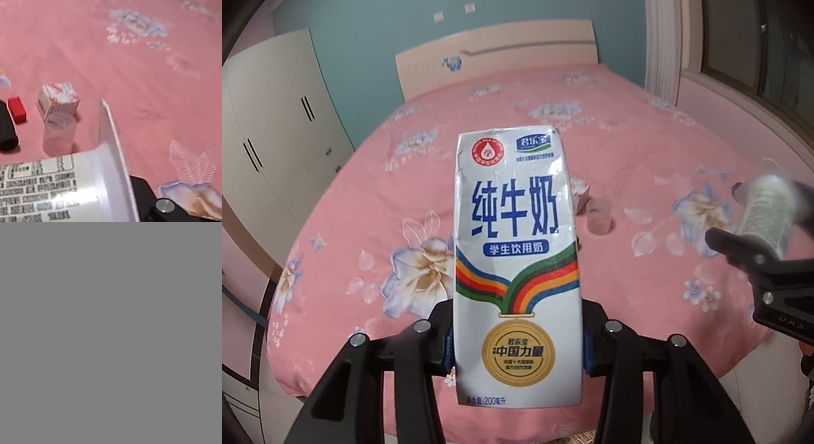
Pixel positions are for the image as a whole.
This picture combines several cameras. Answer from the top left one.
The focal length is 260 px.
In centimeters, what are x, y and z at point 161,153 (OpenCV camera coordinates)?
(9.3, 7.5, 46.3)

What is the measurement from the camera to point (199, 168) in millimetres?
465

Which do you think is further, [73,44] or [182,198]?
[73,44]

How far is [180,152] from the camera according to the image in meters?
0.478

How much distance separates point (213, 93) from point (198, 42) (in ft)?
1.078

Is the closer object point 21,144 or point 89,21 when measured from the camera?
point 21,144

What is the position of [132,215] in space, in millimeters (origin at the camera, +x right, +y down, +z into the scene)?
(8, 30, 71)

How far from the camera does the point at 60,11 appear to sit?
77.6 centimetres

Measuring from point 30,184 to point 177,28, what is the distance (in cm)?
101.4

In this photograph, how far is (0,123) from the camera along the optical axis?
0.371 meters

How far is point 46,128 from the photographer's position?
36.8 cm

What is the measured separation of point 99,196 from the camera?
7.5 cm

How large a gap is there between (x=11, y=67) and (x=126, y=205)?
1.587 feet

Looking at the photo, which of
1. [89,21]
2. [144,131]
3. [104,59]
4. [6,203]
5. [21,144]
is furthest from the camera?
[89,21]

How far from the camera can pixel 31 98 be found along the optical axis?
0.455 m

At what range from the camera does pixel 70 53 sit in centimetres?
60.6
